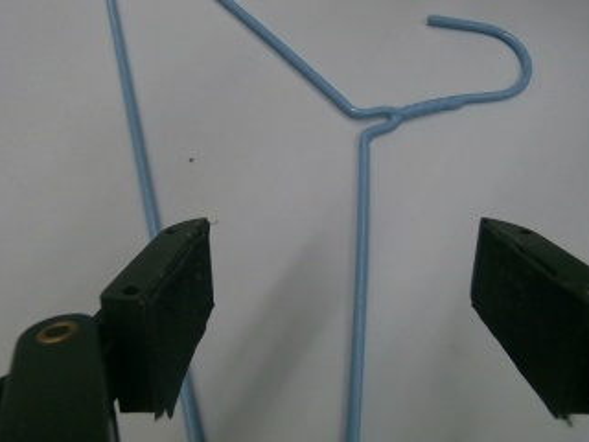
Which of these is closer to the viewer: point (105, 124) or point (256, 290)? Point (256, 290)
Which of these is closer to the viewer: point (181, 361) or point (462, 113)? Point (181, 361)
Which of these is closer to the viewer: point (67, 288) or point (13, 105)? Point (67, 288)
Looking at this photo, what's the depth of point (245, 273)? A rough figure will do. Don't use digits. Six inches
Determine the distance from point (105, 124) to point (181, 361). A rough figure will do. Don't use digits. Six inches
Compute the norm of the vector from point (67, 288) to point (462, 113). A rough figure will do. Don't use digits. Seven inches
